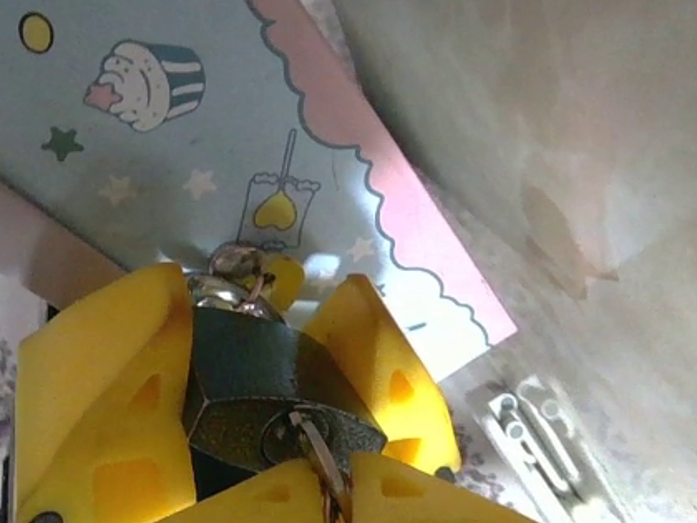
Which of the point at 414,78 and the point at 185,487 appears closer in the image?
the point at 185,487

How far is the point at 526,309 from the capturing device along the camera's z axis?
22.4 centimetres

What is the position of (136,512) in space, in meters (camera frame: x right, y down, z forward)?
(-0.031, 0.037, 0.095)

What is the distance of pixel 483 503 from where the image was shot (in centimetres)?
7.7

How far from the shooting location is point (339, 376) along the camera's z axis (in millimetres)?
110

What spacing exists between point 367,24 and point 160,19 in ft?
0.32

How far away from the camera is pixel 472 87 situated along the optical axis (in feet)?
0.44

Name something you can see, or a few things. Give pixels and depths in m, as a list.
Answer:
- pale blue tin (72, 55): 0.098 m

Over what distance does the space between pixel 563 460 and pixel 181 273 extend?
0.34 m

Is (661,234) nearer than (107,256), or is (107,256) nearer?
(661,234)

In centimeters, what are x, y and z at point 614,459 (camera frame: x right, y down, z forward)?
(9.5, 7.0, 23.7)

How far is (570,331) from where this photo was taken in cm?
18.5

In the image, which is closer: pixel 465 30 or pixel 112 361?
pixel 112 361

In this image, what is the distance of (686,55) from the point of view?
6.8cm

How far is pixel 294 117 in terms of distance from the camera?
4.66 inches

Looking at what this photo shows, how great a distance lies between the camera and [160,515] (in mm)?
96

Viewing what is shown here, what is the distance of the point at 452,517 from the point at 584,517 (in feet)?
1.19
